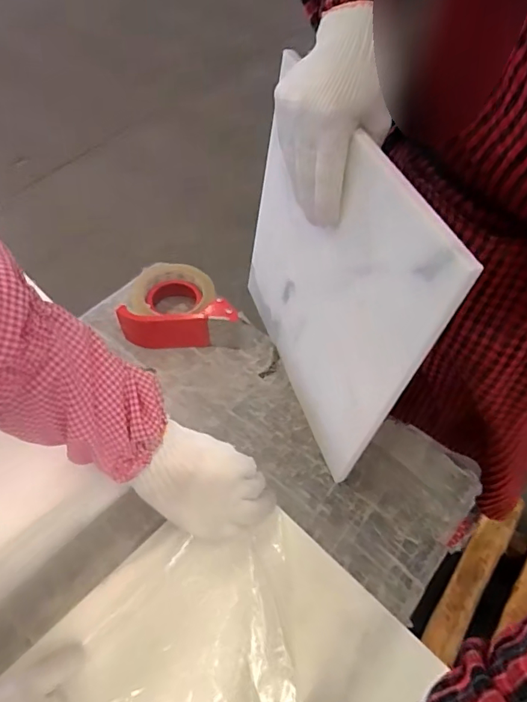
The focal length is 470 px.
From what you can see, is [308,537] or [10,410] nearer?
[10,410]

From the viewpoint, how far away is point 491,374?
0.502m

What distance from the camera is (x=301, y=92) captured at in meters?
0.369

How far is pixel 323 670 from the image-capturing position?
16.03 inches

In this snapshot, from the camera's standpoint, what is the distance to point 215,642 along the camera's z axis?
1.351 feet

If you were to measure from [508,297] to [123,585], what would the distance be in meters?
0.445

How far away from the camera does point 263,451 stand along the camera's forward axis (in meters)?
0.529

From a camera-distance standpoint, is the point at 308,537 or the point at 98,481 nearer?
the point at 98,481

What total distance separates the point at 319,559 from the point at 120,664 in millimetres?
197

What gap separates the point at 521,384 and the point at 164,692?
1.470ft

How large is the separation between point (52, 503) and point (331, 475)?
0.911 ft

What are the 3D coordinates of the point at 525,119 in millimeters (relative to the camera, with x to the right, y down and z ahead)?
(158, -140, 285)

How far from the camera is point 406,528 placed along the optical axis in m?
0.487

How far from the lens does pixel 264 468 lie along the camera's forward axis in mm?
517

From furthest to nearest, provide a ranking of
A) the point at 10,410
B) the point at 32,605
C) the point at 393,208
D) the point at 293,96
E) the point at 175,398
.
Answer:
the point at 175,398
the point at 32,605
the point at 293,96
the point at 393,208
the point at 10,410

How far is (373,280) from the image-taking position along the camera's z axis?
37.4 cm

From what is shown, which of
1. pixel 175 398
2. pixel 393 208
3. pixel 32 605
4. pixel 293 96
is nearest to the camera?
pixel 393 208

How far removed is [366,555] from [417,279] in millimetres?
290

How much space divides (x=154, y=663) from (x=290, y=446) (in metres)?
0.240

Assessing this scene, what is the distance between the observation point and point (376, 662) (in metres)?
0.408

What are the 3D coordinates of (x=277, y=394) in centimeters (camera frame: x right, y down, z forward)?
(1.7, 5.3, 57.8)

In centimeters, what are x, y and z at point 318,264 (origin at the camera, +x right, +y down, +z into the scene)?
(5.4, -8.5, 46.1)

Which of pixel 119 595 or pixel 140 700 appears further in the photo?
pixel 119 595
